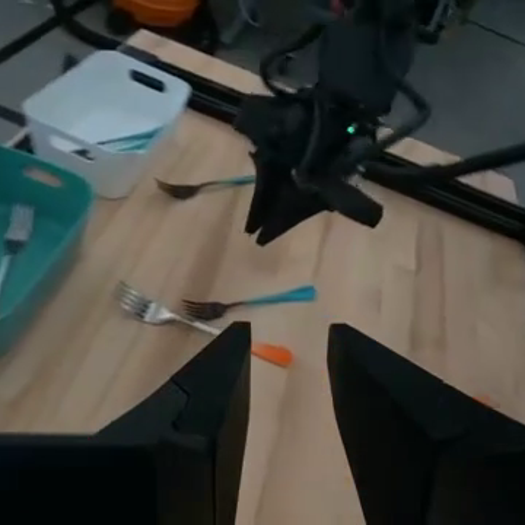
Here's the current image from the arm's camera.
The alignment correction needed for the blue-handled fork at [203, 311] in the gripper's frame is 7cm to the left and 17cm down.
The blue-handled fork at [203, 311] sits 42cm from the gripper's fingertips.
